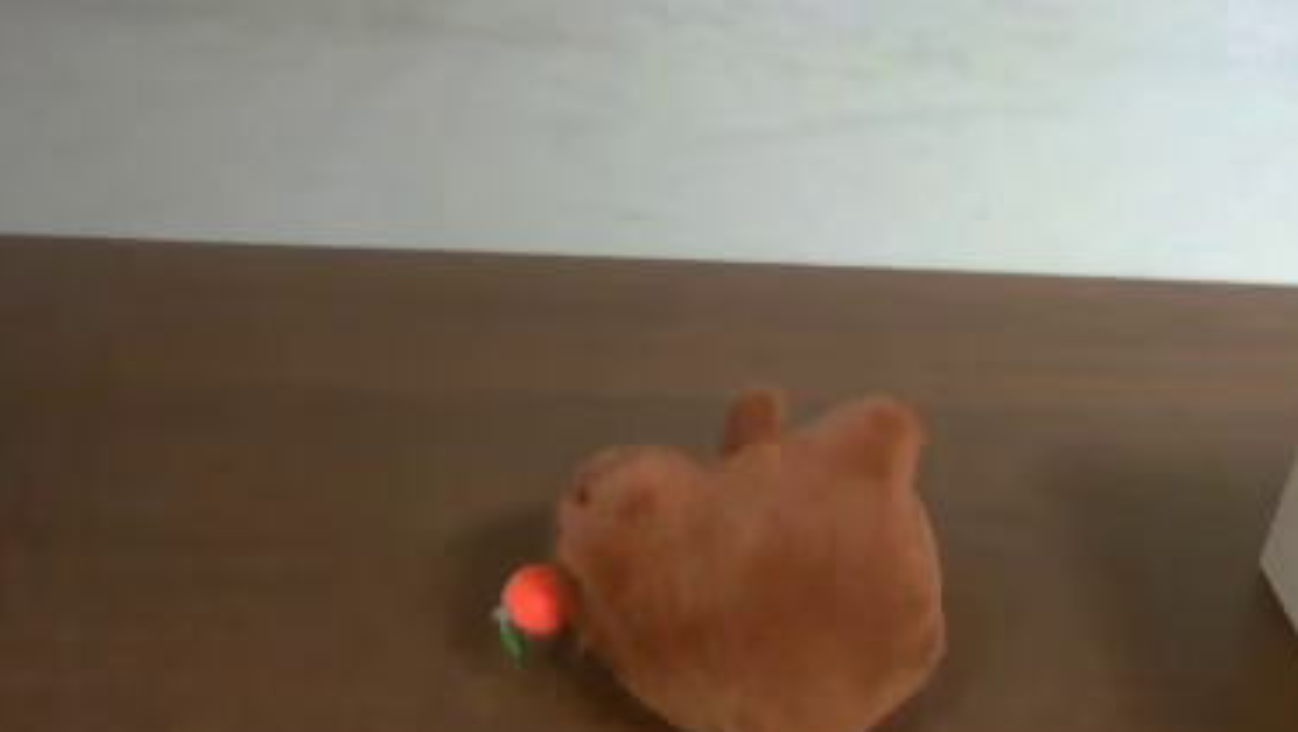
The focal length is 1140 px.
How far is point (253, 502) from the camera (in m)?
0.410
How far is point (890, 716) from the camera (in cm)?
34.0
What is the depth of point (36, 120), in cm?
57.3
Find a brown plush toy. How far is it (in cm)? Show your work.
Position in the image: (746, 590)
Opposite edges: (602, 453), (938, 655)
Size in the image = sqrt((938 - 602)**2 + (655 - 453)**2) = 392 px
Physical size ~ 11.0 cm
Distance = focal length * physical size / size in the image = 1140 * 11.0 / 392 = 32.0 cm
